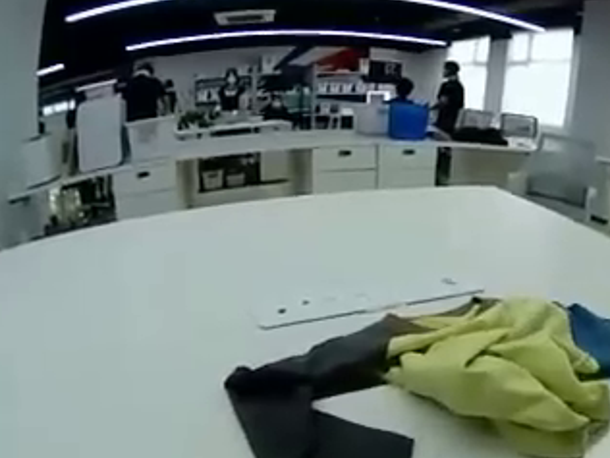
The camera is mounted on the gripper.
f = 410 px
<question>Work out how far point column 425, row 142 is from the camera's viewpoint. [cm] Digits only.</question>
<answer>242.2</answer>
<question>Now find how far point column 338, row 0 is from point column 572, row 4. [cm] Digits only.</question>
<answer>323.7</answer>
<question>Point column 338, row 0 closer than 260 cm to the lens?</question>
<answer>No</answer>
